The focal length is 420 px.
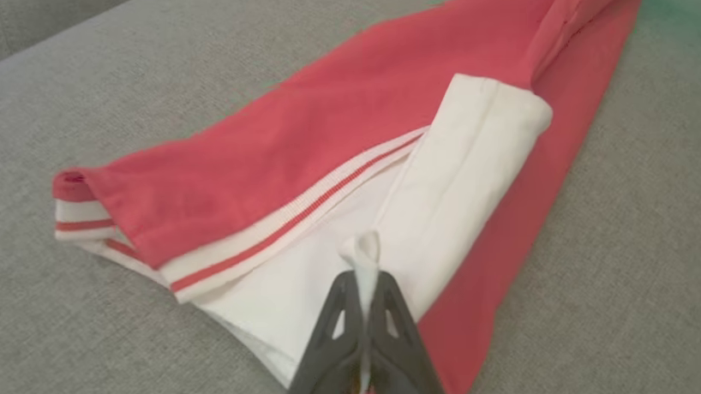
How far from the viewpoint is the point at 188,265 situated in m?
0.156

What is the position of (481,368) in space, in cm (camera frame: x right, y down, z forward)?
(5.2, 6.8, 15.8)

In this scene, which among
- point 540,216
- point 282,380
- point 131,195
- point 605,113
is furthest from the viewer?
point 605,113

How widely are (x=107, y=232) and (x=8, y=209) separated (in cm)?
5.9

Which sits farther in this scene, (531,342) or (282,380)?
(531,342)

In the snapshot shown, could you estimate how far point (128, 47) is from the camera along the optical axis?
10.17 inches

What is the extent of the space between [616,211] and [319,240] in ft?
0.511

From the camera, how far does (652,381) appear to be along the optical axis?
0.165m

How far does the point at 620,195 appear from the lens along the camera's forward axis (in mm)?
216

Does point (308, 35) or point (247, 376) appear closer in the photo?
point (247, 376)

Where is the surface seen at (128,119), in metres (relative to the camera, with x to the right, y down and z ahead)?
(-0.112, -0.039, 0.218)

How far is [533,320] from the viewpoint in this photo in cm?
17.2

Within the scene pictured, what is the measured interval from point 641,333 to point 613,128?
0.122m

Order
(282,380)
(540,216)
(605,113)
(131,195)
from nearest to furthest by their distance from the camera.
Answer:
(282,380) < (131,195) < (540,216) < (605,113)

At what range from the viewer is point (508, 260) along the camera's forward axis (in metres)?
0.181

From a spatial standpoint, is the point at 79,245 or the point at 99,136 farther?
the point at 99,136

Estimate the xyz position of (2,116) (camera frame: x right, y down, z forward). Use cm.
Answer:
(-18.0, -4.2, 22.2)

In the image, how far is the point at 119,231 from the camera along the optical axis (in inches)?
6.48

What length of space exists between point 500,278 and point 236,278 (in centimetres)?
11.0

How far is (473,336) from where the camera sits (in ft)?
0.526

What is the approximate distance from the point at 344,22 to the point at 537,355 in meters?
0.220

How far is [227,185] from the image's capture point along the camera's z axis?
0.573 feet

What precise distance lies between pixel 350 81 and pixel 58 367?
0.174 metres
